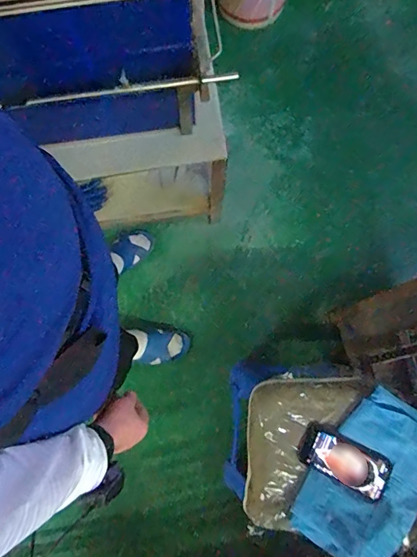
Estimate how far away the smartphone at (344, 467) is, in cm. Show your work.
Opposite edges: (301, 438), (386, 483)
Actual span across the line of sight ≈ 19.0 cm
Span in the image = √((386 − 301)² + (483 − 438)²) = 96 px
Focal length ≈ 420 px
Depth = focal length × actual span / span in the image = 420 × 19.0 / 96 = 83.1 cm
